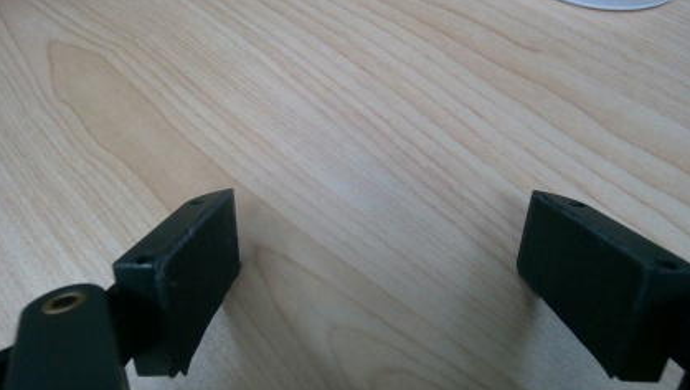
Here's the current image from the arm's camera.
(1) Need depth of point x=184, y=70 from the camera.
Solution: 13.6 cm
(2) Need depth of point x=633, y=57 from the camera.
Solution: 13.9 cm
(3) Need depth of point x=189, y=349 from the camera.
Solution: 6.7 cm
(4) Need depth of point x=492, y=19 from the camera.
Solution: 14.9 cm
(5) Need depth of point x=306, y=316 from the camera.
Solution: 9.4 cm
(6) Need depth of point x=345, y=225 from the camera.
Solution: 10.6 cm
